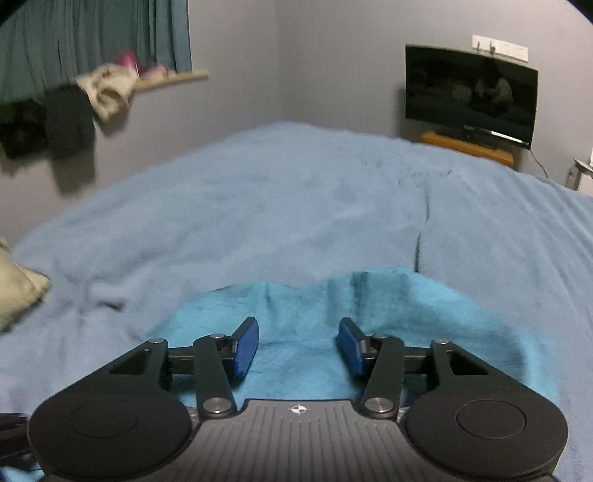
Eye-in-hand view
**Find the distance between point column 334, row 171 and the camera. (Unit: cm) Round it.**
69 centimetres

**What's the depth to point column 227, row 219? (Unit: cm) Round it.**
49 centimetres

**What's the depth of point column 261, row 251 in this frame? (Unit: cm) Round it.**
41 centimetres

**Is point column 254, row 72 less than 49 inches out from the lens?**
no

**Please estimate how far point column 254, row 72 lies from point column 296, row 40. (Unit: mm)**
483 millimetres

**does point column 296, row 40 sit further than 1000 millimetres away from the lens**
yes

